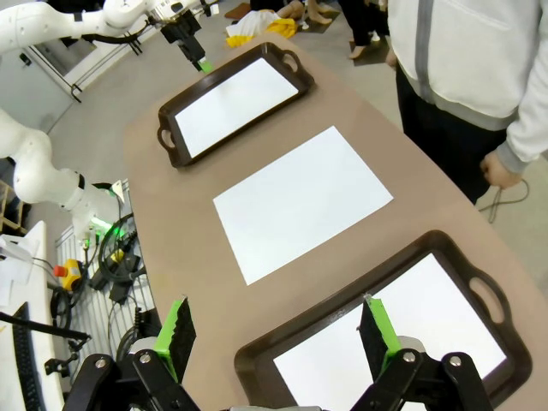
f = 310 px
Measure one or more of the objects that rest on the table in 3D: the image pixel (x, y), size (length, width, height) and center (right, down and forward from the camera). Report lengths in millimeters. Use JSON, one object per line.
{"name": "brown serving tray", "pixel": [256, 369], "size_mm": [426, 294, 25], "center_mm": [168, 233, 375]}

